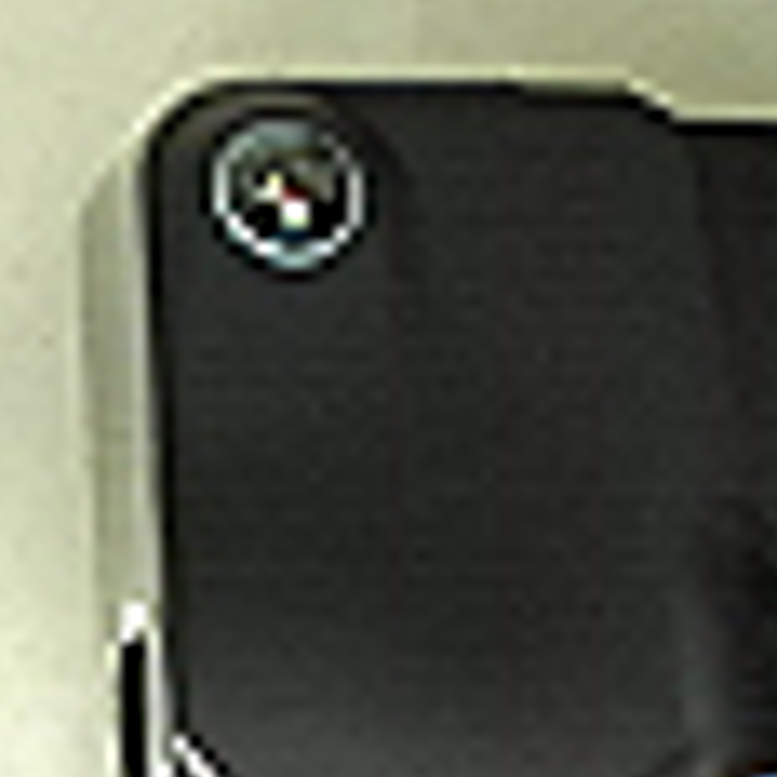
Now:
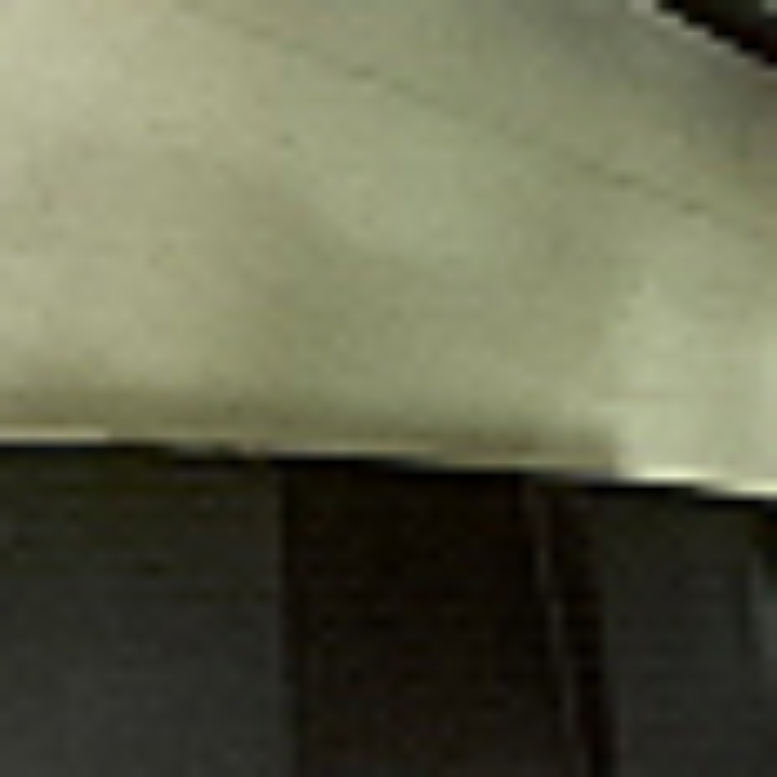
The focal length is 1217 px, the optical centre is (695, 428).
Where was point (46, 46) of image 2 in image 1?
out of view
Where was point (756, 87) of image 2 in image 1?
out of view
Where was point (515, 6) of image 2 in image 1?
out of view
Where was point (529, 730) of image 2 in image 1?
out of view
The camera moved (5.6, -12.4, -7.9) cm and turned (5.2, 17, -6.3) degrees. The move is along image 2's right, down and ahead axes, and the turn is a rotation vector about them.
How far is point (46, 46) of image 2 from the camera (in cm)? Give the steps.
In image 1: out of view, so can't triangulate
Estimated depth ≈ 84.7 cm
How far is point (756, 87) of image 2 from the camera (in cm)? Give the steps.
In image 1: out of view, so can't triangulate
Estimated depth ≈ 131.1 cm
